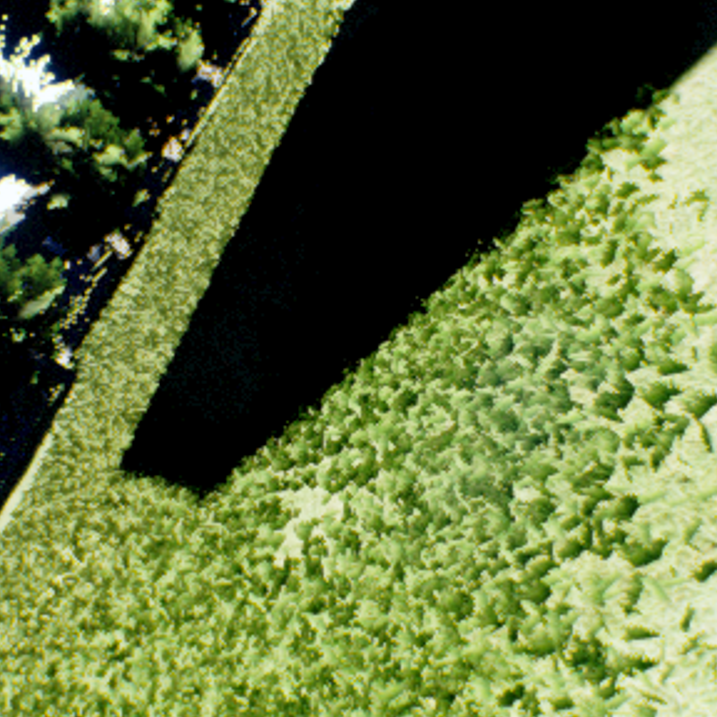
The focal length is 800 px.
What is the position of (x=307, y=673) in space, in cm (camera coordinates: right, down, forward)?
(-23, 143, 357)

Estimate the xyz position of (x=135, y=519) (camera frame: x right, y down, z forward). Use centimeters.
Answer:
(-208, 151, 740)

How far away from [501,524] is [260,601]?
1.90 m

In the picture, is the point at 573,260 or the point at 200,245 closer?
the point at 573,260

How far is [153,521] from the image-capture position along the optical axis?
6931 mm

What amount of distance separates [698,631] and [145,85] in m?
31.8

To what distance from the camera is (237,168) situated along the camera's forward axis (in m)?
14.8

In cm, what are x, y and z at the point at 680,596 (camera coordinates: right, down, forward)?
(95, 71, 234)

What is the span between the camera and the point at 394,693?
3.09 m

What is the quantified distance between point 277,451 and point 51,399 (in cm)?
1882

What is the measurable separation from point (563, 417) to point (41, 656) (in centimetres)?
656

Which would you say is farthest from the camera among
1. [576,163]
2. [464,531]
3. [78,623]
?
[78,623]

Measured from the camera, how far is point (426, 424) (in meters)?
3.93

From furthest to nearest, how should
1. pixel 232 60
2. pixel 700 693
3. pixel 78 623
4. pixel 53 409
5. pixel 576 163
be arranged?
pixel 232 60 → pixel 53 409 → pixel 78 623 → pixel 576 163 → pixel 700 693

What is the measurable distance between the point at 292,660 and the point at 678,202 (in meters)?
2.68

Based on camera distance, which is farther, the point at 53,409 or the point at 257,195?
the point at 53,409

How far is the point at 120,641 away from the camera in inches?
242

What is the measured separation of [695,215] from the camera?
10.3 ft

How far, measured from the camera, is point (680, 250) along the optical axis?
312 centimetres

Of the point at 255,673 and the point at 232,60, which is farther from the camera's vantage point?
the point at 232,60

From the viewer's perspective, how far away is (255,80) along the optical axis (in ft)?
72.1

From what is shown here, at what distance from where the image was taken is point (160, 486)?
287 inches

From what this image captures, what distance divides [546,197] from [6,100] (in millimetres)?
23230
